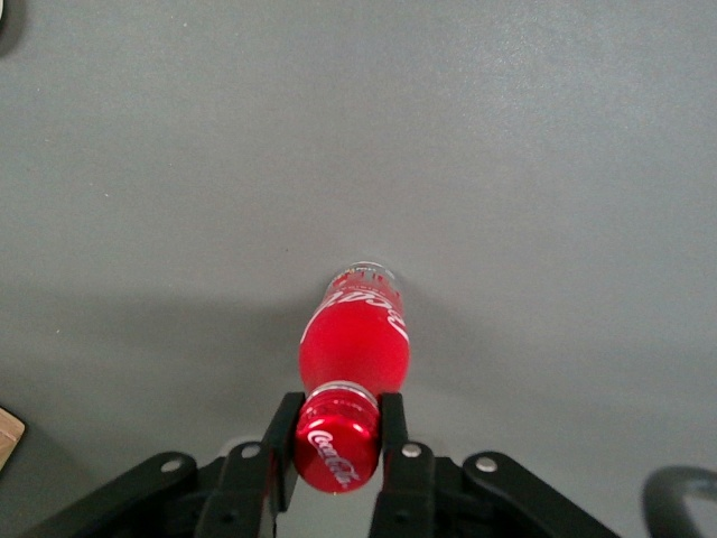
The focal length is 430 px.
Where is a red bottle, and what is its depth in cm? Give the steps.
Location: (354, 352)
Edge pixels: (300, 375), (402, 380)
Size in the image = sqrt((402 - 300)**2 + (380 - 375)**2) = 102 px
Actual size ~ 4.2 cm
Distance = focal length * actual size / size in the image = 430 * 4.2 / 102 = 17.7 cm
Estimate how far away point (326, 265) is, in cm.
30.1
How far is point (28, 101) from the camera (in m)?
0.29
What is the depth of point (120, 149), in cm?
29.0
